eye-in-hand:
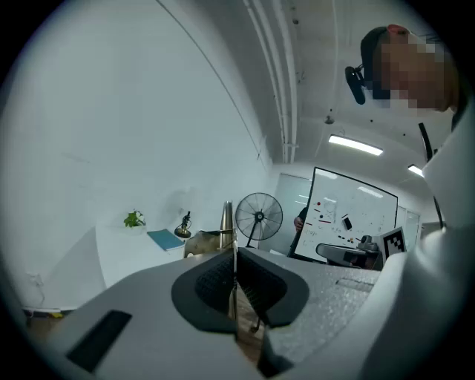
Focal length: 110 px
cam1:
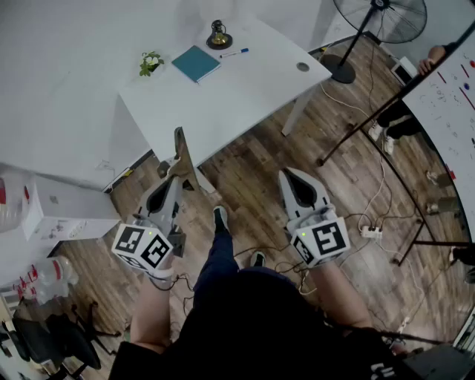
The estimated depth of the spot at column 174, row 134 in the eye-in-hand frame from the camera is 69 cm.
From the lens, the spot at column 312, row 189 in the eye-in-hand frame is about 103 cm away.
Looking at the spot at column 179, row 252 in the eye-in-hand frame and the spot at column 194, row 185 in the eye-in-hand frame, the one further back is the spot at column 194, row 185 in the eye-in-hand frame.
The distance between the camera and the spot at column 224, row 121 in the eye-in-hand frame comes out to 110 cm.
